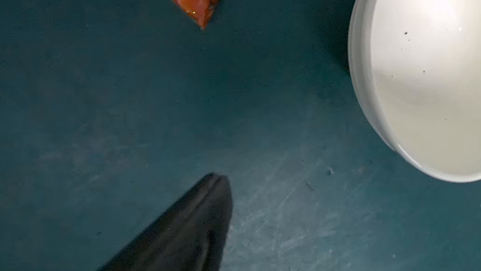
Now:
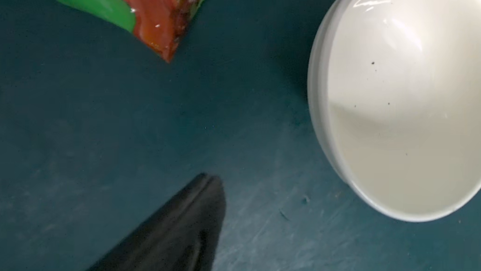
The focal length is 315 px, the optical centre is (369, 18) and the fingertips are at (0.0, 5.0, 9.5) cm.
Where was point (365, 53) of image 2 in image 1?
[398, 23]
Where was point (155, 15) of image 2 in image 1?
out of view
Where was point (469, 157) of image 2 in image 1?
out of view
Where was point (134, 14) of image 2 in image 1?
out of view
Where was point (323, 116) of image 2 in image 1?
[366, 79]
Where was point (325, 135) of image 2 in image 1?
[369, 98]
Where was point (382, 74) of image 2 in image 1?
[416, 43]
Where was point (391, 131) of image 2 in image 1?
[429, 98]
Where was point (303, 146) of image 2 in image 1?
[329, 119]
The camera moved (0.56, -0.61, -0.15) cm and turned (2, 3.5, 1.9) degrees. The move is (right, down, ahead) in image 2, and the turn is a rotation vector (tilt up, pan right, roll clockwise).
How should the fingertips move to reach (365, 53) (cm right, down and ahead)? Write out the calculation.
Match in image 1: (398, 23)
Lens distortion: small, but non-square pixels can throw off triangulation
Depth: about 19.1 cm
Right of the camera = (x - centre x) * depth / focal length = (365 - 369) * 19.1 / 315 = -0.2 cm
Down from the camera = (y - centre y) * depth / focal length = (53 - 18) * 19.1 / 315 = 2.1 cm
From the fingertips = (right, down, depth) - fingertips = (-0.2, 2.1, 19.1) - (0.0, 5.0, 9.5) = (-0.2, -2.9, 9.6) cm
Is that point where the fingertips would close? no
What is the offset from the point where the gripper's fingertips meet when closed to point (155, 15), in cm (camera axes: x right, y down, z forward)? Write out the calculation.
Match in image 1: out of view, so can't triangulate
Depth: about 12.9 cm
Right of the camera = (x - centre x) * depth / focal length = (155 - 369) * 12.9 / 315 = -8.8 cm
Down from the camera = (y - centre y) * depth / focal length = (15 - 18) * 12.9 / 315 = -0.1 cm
From the fingertips = (right, down, depth) - fingertips = (-8.8, -0.1, 12.9) - (0.0, 5.0, 9.5) = (-8.8, -5.1, 3.4) cm
Is that point where the fingertips would close? no
